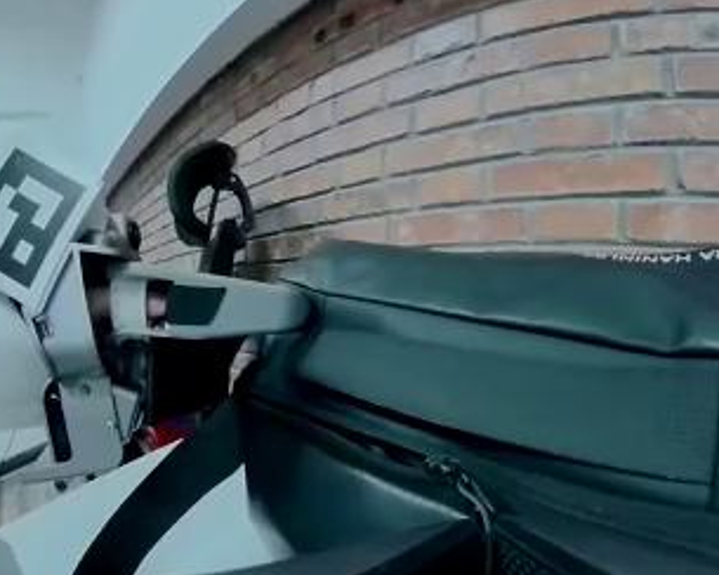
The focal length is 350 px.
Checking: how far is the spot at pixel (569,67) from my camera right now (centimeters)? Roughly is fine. 36cm
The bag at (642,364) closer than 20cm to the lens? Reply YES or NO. YES
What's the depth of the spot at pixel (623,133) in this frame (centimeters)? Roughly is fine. 33cm
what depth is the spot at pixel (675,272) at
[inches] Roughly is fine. 3in
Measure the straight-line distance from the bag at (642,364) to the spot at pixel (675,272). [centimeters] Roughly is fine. 4cm
